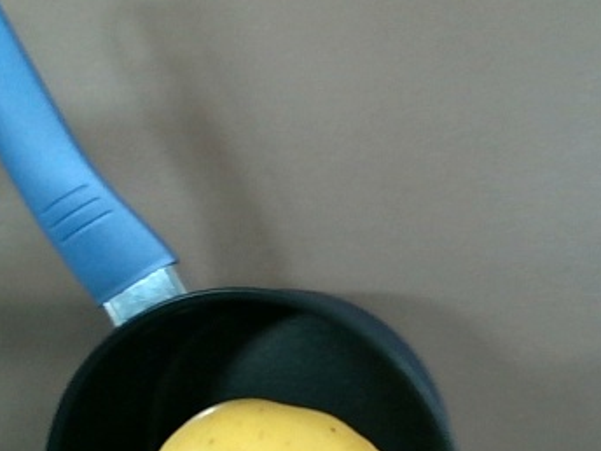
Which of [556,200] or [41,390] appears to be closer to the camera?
[556,200]

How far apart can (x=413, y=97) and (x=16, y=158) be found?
0.177 meters

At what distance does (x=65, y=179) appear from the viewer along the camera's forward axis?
0.884 feet

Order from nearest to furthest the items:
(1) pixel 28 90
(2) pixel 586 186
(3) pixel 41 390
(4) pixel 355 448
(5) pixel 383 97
(4) pixel 355 448 < (1) pixel 28 90 < (2) pixel 586 186 < (5) pixel 383 97 < (3) pixel 41 390

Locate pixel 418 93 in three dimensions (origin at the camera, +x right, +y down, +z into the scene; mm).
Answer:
(57, -62, 329)

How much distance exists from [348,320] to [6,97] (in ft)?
0.510

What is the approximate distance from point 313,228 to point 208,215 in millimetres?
55

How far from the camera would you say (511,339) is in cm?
31.4

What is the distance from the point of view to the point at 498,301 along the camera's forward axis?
31.6 cm

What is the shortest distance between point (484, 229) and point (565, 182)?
4.2 centimetres

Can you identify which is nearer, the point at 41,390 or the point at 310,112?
the point at 310,112

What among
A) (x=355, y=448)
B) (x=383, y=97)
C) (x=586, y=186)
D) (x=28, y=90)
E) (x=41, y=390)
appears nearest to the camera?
(x=355, y=448)

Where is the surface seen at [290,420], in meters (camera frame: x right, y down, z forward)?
(-0.002, 0.041, 0.139)

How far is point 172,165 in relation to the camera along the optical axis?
0.354 m

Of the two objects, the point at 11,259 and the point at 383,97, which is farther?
the point at 11,259

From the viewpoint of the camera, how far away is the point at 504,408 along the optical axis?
12.33 inches

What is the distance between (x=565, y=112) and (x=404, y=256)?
0.099 meters

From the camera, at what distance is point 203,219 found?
0.349 metres

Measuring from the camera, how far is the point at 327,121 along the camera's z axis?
0.338m

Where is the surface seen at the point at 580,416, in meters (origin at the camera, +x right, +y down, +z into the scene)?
(0.133, 0.090, 0.305)

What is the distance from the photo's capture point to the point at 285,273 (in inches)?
13.35

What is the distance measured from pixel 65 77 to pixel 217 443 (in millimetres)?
283

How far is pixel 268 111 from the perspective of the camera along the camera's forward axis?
344mm
